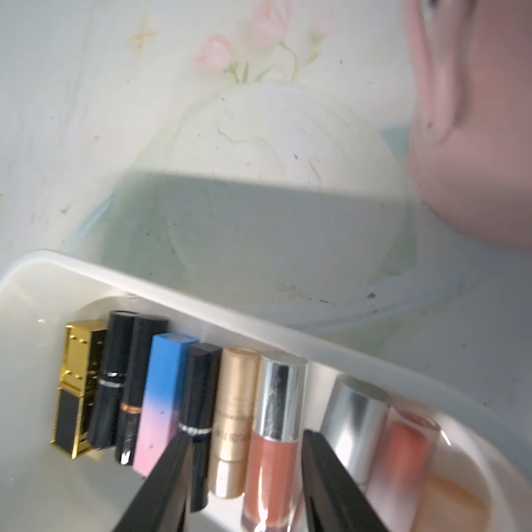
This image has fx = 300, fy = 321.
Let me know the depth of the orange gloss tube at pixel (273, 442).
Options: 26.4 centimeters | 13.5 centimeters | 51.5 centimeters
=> 13.5 centimeters
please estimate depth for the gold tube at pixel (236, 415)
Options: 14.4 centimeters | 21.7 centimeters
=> 14.4 centimeters
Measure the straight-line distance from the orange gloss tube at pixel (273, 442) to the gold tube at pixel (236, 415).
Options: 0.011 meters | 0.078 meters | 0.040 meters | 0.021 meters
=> 0.021 meters
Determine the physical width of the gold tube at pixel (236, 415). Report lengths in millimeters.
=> 19 millimeters.
